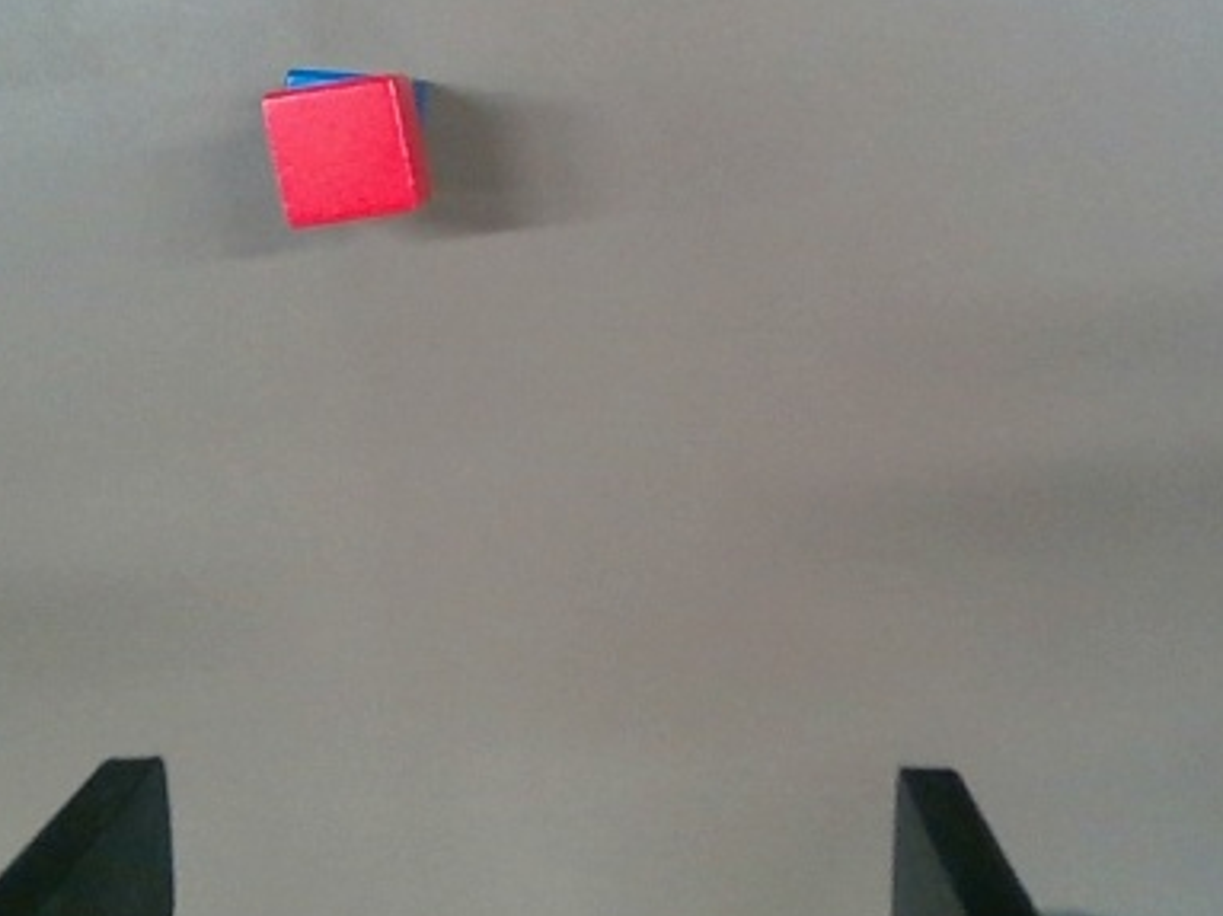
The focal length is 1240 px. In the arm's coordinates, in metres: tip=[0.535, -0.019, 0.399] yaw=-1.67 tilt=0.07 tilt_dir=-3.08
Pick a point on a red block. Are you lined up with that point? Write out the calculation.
Red block: pixel (346, 138)
Where the gripper would land: (585, 321)
Offset right in the image ~ -0.084 m
Offset up in the image ~ 0.084 m
Image right, in the arm's axes = (cos(yaw), sin(yaw)) = (cos(-1.67), sin(-1.67)) = (-0.099, -0.995)
Image up, in the arm's axes = (-sin(yaw), cos(yaw)) = (0.995, -0.099)
Move = offset right * image right + offset up * image up = -0.084 * (-0.099, -0.995) + 0.084 * (0.995, -0.099) = (0.092, 0.075) m
Target = tip + move = (0.535, -0.019) + (0.092, 0.075) = (0.627, 0.056) m
Distance to move = sqrt(0.092**2 + 0.075**2) = 0.119 m
Lined up (within 0.02 m)? 0.119 >= 0.02, so no
